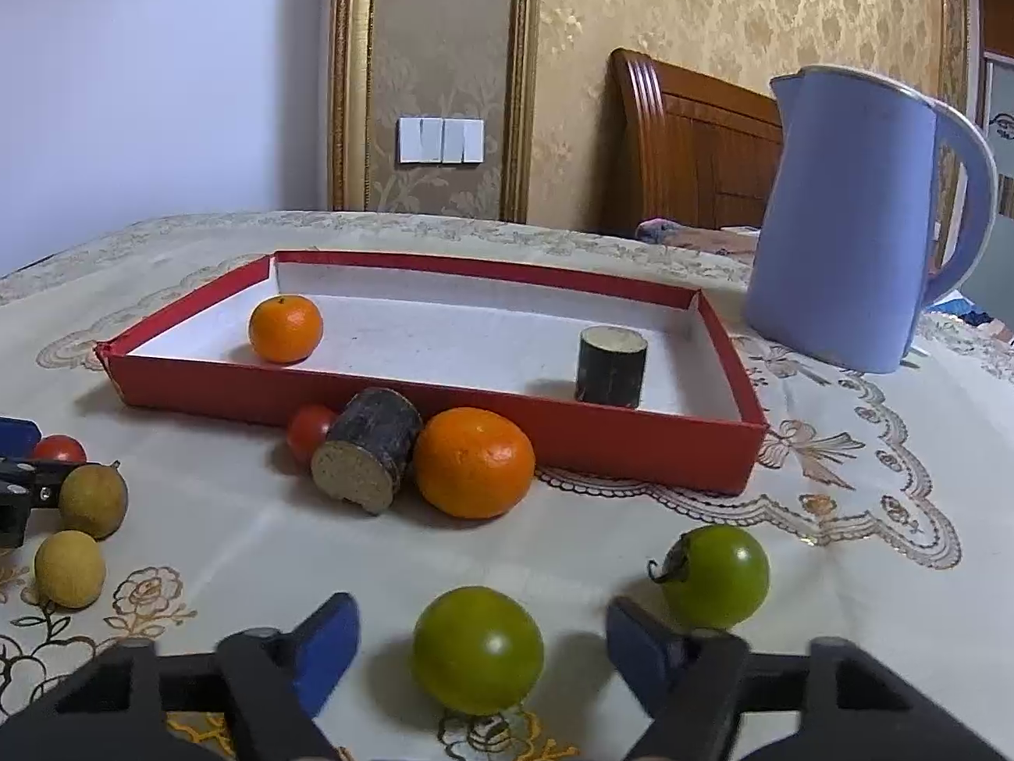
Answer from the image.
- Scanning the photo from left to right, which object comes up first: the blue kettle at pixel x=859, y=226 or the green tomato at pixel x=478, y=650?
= the green tomato
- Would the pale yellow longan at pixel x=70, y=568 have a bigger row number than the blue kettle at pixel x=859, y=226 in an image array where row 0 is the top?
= yes
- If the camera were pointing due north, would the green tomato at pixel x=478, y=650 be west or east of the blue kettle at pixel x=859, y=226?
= west
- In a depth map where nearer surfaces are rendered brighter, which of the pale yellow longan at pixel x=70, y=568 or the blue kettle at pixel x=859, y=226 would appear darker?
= the blue kettle
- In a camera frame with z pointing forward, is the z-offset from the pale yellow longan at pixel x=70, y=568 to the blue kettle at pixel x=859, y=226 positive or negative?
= positive
